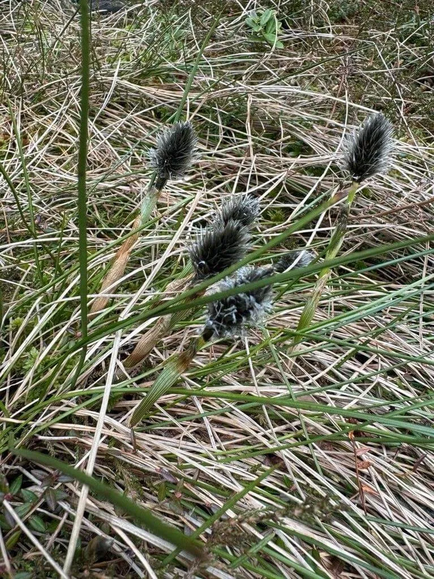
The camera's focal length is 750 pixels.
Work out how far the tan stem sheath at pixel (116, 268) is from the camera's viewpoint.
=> 23.6 centimetres.
